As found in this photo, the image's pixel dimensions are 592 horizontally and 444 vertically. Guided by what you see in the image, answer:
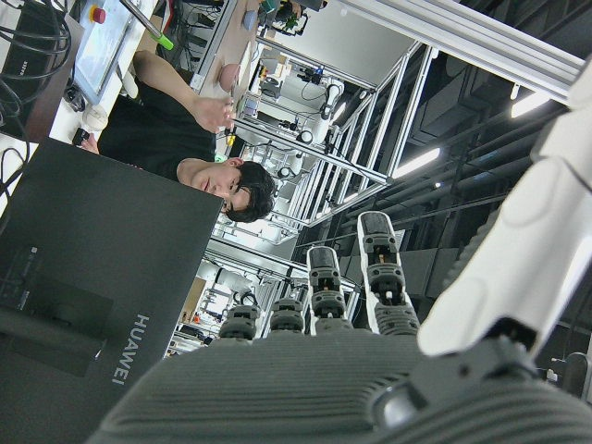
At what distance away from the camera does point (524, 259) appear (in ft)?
0.264

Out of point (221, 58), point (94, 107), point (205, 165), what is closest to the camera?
point (94, 107)

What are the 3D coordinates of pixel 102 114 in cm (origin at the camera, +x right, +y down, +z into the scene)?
(-49.7, -28.3, 109.2)

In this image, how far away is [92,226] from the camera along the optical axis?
2.201ft

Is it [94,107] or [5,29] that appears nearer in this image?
[5,29]

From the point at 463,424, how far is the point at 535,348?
2.2cm

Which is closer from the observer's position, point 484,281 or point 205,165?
point 484,281

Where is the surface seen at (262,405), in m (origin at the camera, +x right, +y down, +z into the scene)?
(-0.006, 0.033, 0.079)

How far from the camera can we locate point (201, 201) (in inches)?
27.04

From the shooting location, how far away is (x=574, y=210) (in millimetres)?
80

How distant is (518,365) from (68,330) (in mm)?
628

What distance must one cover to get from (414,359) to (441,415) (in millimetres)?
20

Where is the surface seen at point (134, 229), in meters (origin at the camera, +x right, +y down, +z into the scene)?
(-0.255, 0.007, 0.673)

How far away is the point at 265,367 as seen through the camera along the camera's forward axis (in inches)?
3.45

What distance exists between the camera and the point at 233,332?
0.582 ft

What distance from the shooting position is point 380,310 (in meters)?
0.169

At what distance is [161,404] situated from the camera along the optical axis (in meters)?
0.079

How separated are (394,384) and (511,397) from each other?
0.073 ft

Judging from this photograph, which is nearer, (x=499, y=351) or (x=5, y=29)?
(x=499, y=351)

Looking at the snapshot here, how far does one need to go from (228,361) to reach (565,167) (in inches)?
3.04

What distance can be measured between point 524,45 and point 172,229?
1.923ft

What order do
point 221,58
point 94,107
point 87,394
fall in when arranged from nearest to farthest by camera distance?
1. point 87,394
2. point 94,107
3. point 221,58

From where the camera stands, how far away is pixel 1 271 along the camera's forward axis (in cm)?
65.3
